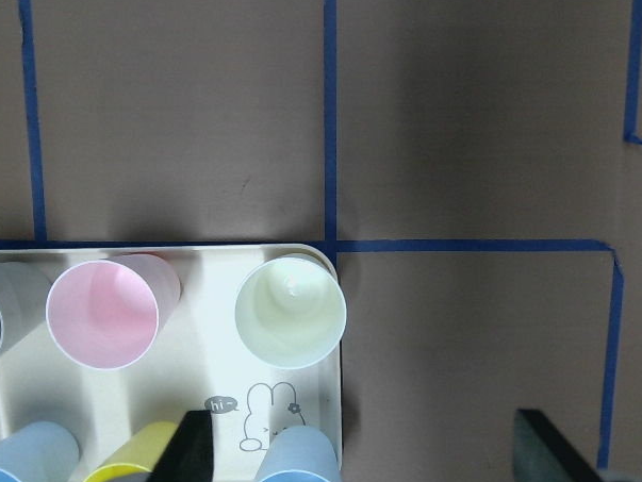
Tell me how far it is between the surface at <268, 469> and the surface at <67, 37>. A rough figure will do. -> That's roughly 353 millimeters.
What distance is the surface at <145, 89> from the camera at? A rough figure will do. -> 379 millimeters or so.
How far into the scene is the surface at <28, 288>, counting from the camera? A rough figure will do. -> The depth is 372 millimeters.
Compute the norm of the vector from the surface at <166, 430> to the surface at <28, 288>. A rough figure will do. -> approx 156 millimeters
